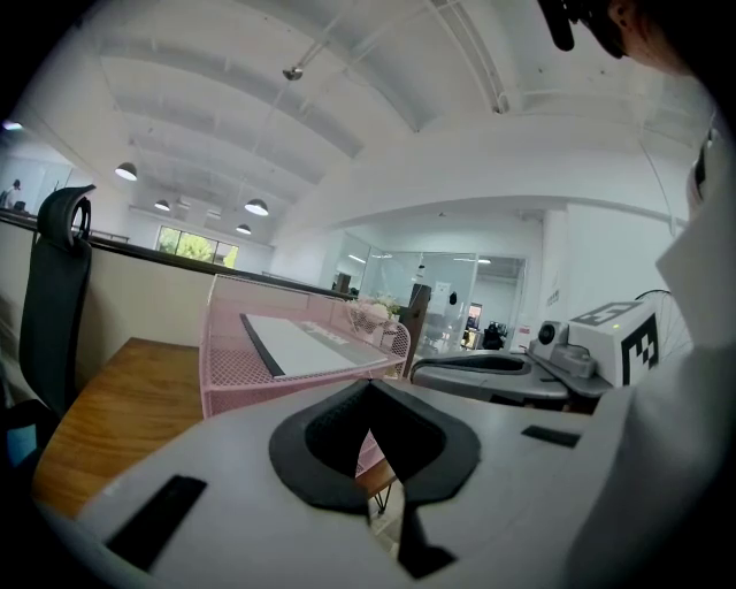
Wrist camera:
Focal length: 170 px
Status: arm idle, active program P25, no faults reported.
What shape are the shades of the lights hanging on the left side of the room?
They are shaped like domes.
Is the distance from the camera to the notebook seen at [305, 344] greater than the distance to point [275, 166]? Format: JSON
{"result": false}
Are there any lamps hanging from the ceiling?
Yes, several
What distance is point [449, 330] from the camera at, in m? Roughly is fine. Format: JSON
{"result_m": 3.2}
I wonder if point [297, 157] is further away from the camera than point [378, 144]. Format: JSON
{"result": true}
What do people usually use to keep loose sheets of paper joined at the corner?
A staple or paper clip
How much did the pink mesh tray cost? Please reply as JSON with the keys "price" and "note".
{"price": null, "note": "The price can't be told from the photo."}
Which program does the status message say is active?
The active program is P25.
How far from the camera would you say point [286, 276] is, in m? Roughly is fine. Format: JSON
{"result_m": 4.3}
